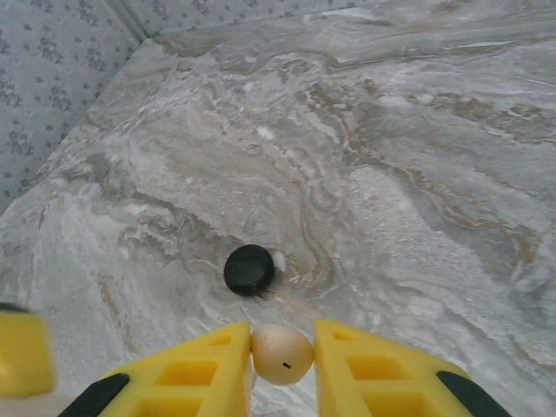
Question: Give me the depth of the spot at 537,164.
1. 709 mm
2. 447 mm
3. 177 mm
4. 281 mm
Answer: 4.

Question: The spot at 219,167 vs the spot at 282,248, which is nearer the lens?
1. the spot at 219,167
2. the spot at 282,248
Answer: 2.

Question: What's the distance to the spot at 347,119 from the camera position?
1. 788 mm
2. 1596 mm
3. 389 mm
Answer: 3.

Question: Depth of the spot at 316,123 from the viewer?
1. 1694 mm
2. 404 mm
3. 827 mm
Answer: 2.

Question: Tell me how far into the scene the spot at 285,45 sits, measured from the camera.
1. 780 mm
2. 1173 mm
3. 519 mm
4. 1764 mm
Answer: 3.

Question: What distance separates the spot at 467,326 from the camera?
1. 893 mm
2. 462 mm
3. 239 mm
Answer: 3.

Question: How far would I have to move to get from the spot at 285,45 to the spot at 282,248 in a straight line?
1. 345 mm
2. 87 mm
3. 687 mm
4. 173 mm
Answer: 1.

